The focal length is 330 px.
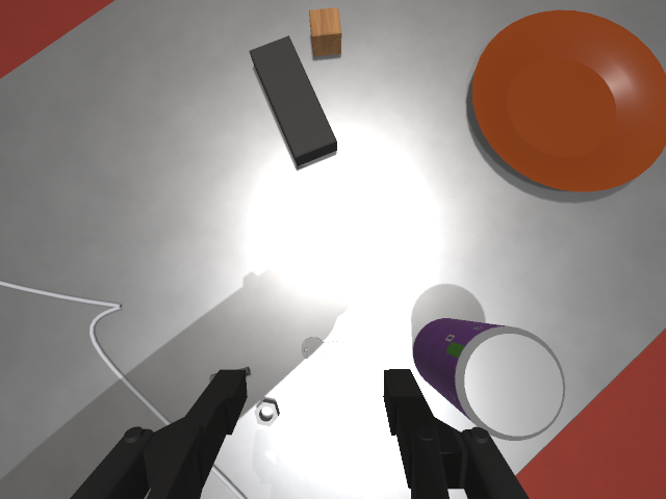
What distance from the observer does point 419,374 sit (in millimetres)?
315

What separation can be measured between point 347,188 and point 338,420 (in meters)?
0.225

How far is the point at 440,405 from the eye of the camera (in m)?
0.311

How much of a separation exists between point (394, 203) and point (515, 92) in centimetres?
17.9

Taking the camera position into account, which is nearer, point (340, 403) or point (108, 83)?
point (340, 403)

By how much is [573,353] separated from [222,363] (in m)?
0.335

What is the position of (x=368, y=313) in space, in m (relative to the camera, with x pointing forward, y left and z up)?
(0.325, -0.035, -0.062)

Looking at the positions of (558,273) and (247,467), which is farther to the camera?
(558,273)

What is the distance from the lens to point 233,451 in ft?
1.006

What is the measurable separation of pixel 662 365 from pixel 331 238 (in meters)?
1.138

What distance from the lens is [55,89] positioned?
0.367 m

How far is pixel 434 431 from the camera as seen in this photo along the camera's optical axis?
0.309ft

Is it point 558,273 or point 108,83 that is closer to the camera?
point 558,273

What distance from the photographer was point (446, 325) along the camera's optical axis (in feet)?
0.884

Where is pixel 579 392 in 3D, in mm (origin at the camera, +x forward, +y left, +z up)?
(311, -230, -134)

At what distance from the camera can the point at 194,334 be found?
1.062ft

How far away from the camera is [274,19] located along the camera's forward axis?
0.378m
